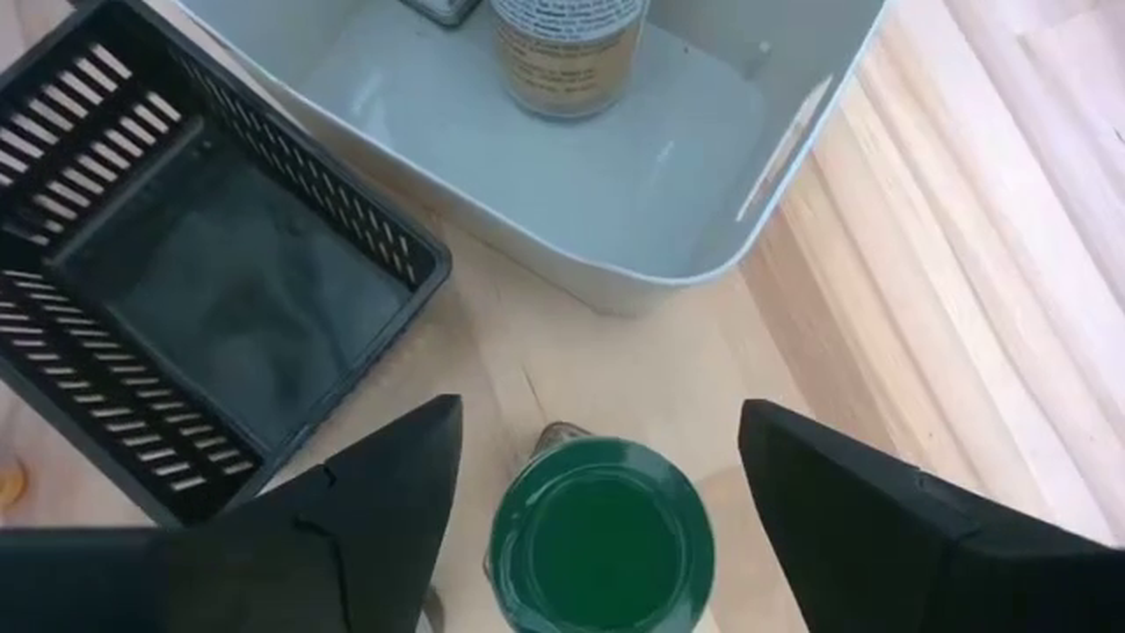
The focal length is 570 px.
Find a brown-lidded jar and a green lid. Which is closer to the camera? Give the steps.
Brown-lidded jar: at (563, 43), depth: about 19.1 cm
Green lid: at (598, 538), depth: about 11.0 cm
Compare the depths: 11.0 < 19.1
Closer to the camera: green lid
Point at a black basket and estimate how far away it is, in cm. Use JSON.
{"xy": [194, 301], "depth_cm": 22.4}
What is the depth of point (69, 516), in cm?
20.9
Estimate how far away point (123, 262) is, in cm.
22.6
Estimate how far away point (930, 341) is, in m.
0.232
